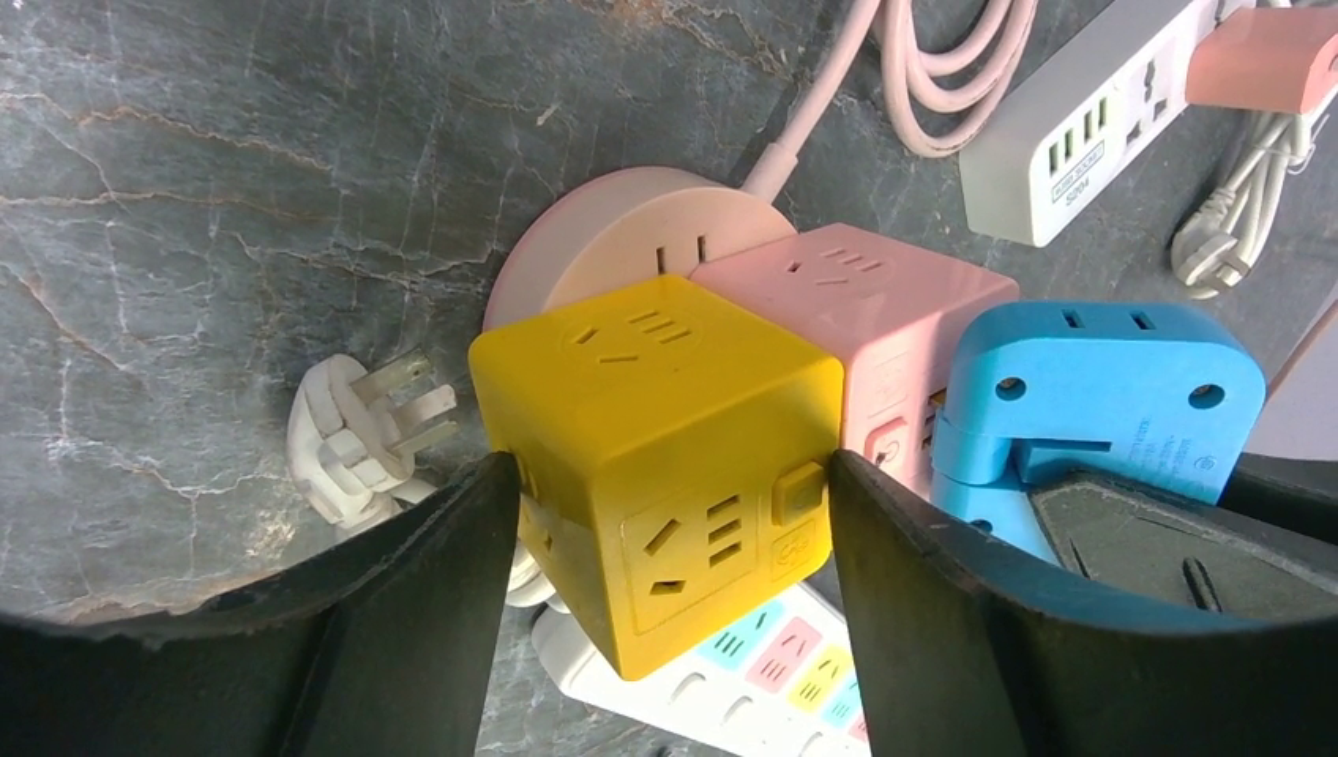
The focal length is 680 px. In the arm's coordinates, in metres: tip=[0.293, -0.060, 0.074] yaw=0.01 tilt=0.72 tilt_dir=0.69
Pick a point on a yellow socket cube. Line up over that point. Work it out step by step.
Yellow socket cube: pixel (661, 402)
Going straight down, the gripper lands at: (670, 465)
Error right in the picture: about -0.011 m
Error up in the picture: about 0.025 m
Picture right, in the arm's axes = (cos(yaw), sin(yaw)) = (cos(0.01), sin(0.01)) = (1.000, 0.010)
Picture up, in the arm's axes = (-sin(yaw), cos(yaw)) = (-0.010, 1.000)
Move = error right * picture right + error up * picture up = -0.011 * (1.000, 0.010) + 0.025 * (-0.010, 1.000) = (-0.011, 0.025) m
New position = tip + move = (0.293, -0.060) + (-0.011, 0.025) = (0.282, -0.035) m
Distance to move = sqrt((-0.011)^2 + 0.025^2) = 0.027 m
Lined up to begin with (within 0.02 m)? 0.027 >= 0.02, so no
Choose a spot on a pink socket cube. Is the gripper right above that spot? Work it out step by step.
Pink socket cube: pixel (871, 295)
Going straight down, the gripper lands at: (670, 465)
Error right in the picture: about 0.052 m
Error up in the picture: about 0.030 m
Picture right, in the arm's axes = (cos(yaw), sin(yaw)) = (cos(0.01), sin(0.01)) = (1.000, 0.010)
Picture up, in the arm's axes = (-sin(yaw), cos(yaw)) = (-0.010, 1.000)
Move = error right * picture right + error up * picture up = 0.052 * (1.000, 0.010) + 0.030 * (-0.010, 1.000) = (0.052, 0.031) m
New position = tip + move = (0.293, -0.060) + (0.052, 0.031) = (0.345, -0.029) m
Distance to move = sqrt(0.052^2 + 0.031^2) = 0.061 m
Lined up (within 0.02 m)? 0.061 >= 0.02, so no
